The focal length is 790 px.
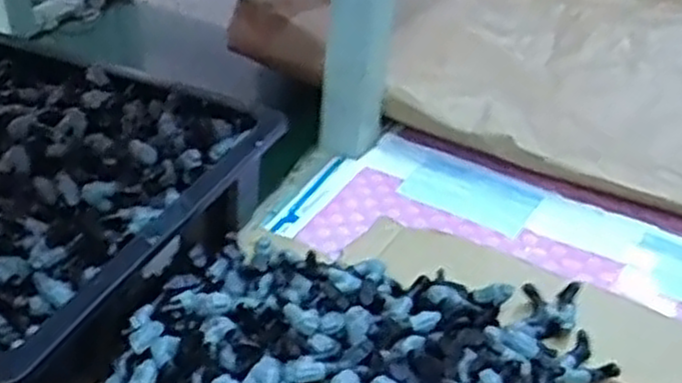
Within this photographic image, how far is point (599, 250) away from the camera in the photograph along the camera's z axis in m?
0.652

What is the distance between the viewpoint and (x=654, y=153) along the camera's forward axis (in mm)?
724

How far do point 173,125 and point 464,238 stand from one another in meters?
0.245

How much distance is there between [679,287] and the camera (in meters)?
0.621

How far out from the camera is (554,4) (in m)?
1.047

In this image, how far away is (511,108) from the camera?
0.744m

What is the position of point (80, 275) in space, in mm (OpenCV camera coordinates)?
(-169, 55, 496)

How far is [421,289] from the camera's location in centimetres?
53.5

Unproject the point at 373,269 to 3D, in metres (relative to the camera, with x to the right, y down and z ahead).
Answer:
(0.021, 0.056, 0.568)

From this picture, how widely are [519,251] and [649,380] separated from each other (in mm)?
153

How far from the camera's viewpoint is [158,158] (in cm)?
57.1

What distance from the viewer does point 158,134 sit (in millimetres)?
592

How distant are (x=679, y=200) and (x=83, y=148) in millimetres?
479

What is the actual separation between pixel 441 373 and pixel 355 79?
12.30 inches

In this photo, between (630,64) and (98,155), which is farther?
(630,64)

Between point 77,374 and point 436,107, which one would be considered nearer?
point 77,374

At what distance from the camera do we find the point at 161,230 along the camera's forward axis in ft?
1.633

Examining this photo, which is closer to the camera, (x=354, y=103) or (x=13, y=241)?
(x=13, y=241)

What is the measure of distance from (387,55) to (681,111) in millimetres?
294

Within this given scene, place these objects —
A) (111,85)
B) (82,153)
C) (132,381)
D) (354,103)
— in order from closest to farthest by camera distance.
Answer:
(132,381)
(82,153)
(111,85)
(354,103)

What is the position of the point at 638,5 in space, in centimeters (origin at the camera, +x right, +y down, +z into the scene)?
(34.6, -21.7, 99.8)

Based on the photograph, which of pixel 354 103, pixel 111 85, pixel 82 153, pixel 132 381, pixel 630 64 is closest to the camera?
pixel 132 381

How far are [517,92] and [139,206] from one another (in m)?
0.401
